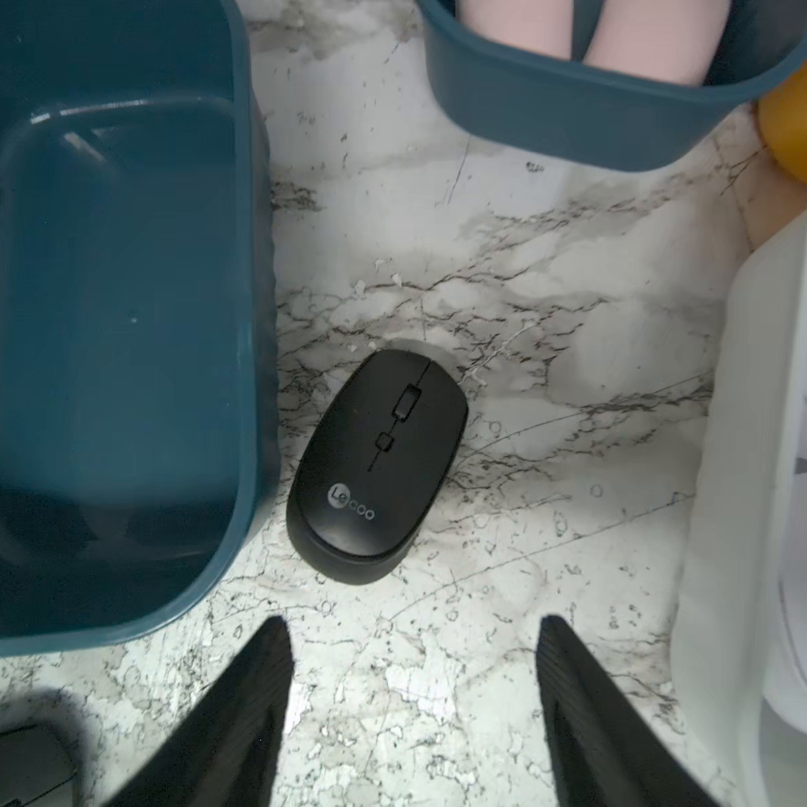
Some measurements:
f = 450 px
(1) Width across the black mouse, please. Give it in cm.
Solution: 5.8
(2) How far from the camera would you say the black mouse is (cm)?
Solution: 18.7
